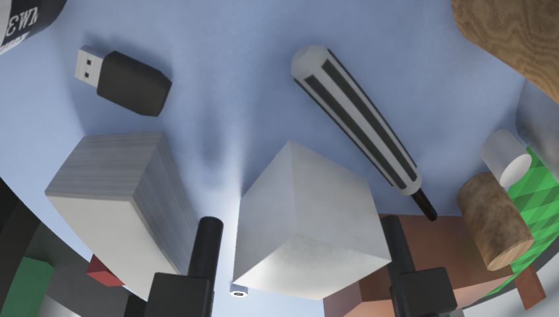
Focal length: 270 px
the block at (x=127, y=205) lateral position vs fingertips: 2.2 inches to the left
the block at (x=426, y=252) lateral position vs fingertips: 2.7 inches to the right
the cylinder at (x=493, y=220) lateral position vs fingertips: 3.8 inches to the right
